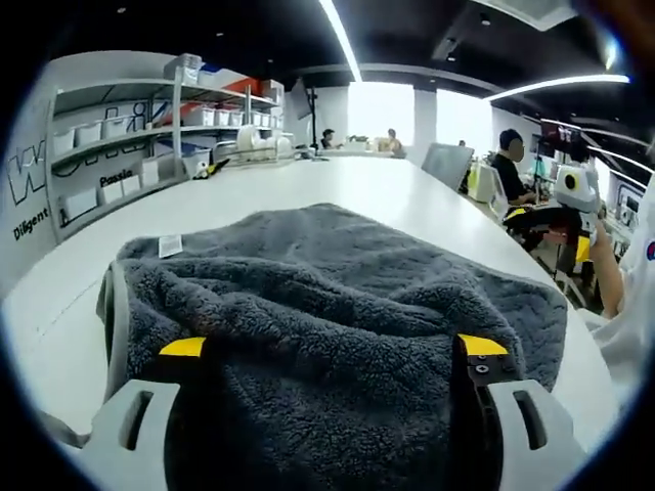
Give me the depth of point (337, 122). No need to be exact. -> 217 in.
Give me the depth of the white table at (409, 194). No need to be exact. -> 19 in.
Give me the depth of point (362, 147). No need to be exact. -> 124 in.
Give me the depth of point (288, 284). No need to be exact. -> 5 in.
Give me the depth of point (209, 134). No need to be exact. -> 110 in.
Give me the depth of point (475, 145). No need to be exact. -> 191 in.
